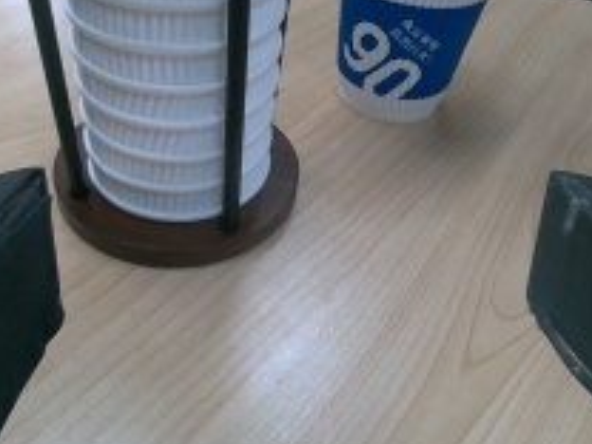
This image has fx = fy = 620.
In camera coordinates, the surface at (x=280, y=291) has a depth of 0.240 m.
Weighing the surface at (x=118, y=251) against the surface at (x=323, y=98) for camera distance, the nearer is the surface at (x=118, y=251).
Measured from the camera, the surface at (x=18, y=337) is 0.088 m away.
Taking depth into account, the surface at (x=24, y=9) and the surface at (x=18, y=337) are 0.355 m apart.
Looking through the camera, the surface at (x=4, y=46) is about 0.347 m away.
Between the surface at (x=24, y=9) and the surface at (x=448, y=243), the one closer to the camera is the surface at (x=448, y=243).
